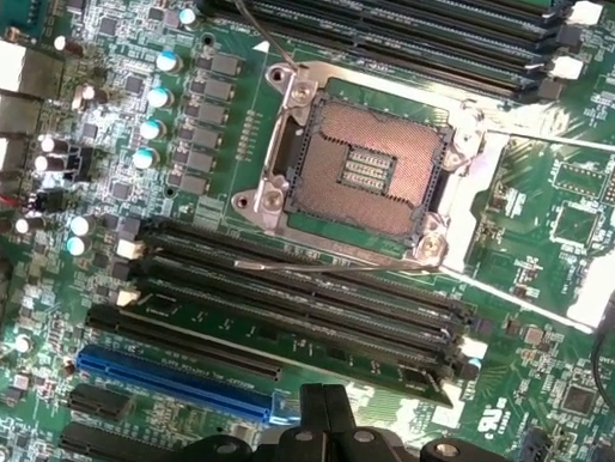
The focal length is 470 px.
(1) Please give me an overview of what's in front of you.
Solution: I'm looking down at a green circuit board crowded with electronic parts, with an open processor socket in a metal frame. Long dark memory slots run on both sides of it, and a blue expansion slot sits towards the lower left. My dark gripper is visible at the bottom edge.
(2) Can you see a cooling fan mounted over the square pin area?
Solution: No, it's uncovered.
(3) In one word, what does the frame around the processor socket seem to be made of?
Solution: Metal
(4) From the camera, how far is the motherboard near <523, 224>?
Solution: about 20.7 cm
(5) what depth is pixel <377, 87> at
Solution: about 19.9 cm
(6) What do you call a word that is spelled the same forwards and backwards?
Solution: It is called a palindrome.
(7) Please verify whether the lens is less than 9 cm from the socket near <360, 164>. True or false?
Solution: false
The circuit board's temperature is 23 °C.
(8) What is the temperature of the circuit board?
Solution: 23 °C
(9) Need the farther of pixel <545, 324> and pixel <17, 119> from the camera.
Solution: pixel <545, 324>
